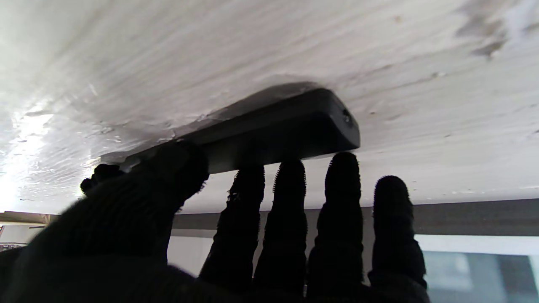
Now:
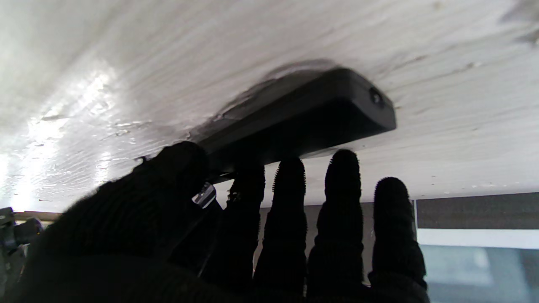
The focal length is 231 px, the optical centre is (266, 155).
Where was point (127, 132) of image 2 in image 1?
[112, 130]
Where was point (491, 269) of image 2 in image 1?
[471, 274]
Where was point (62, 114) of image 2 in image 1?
[46, 110]
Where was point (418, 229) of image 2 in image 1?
hidden
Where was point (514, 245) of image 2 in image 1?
[494, 251]
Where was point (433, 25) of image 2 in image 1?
[396, 37]
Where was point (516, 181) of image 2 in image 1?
[493, 188]
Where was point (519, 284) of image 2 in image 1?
[498, 289]
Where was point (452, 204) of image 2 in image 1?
[435, 210]
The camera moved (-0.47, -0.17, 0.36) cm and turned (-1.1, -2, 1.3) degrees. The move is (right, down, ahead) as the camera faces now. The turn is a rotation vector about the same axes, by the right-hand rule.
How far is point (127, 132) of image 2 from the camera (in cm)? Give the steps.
In image 1: (112, 130)
Lens distortion: small
Corrected for the turn = (112, 130) rotated by (1.1, 2, -1.3) degrees = (123, 129)
Disparity in x = 123 - 127 = -4 px, too small to triangulate
Depth ≈ 11.7 cm
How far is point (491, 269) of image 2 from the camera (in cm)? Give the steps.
In image 1: (471, 274)
Lens distortion: small
Corrected for the turn = (471, 274) rotated by (1.1, 2, -1.3) degrees = (486, 267)
Disparity in x = 486 - 491 = -5 px, too small to triangulate
Depth ≈ 35.5 cm
